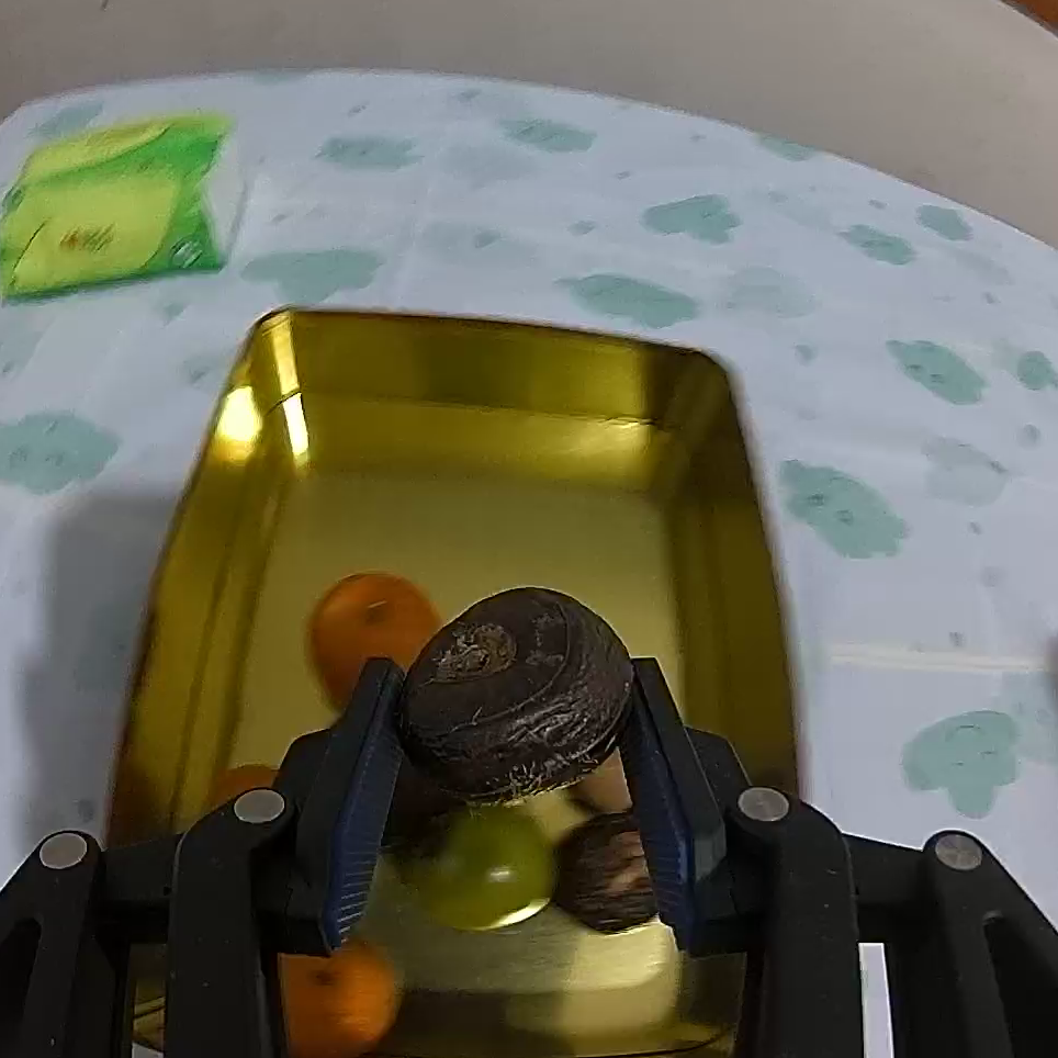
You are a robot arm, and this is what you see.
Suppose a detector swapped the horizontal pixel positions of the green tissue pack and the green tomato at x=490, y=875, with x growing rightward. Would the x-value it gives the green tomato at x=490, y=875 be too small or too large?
too small
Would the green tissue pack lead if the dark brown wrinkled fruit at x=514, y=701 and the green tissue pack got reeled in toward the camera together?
no
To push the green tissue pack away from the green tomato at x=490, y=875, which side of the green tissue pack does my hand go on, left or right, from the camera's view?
right
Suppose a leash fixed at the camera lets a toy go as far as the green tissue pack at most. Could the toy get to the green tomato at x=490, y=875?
yes
